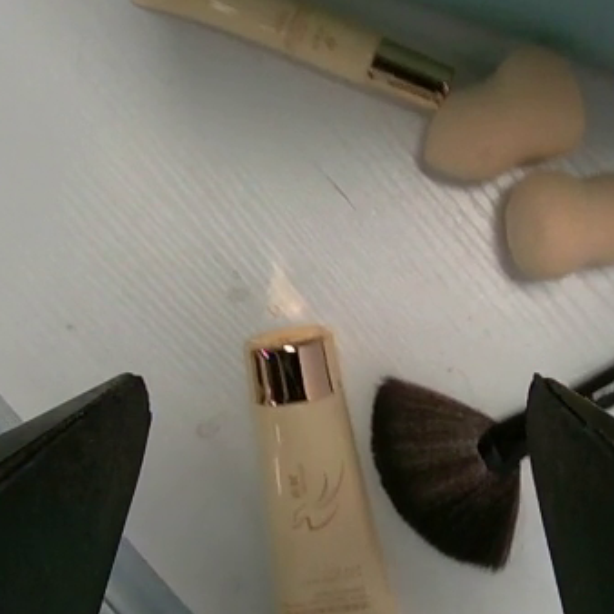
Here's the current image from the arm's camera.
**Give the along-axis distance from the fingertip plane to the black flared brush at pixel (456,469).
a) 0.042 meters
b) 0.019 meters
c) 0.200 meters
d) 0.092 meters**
a

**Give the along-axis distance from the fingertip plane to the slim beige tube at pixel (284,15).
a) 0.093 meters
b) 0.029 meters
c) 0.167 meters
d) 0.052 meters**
c

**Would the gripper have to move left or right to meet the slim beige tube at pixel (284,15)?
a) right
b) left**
b

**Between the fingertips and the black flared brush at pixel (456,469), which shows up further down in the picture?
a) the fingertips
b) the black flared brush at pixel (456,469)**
b

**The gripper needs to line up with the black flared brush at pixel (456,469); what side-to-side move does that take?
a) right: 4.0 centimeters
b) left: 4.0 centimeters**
a

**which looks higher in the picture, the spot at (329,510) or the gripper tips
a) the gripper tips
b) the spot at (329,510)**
a

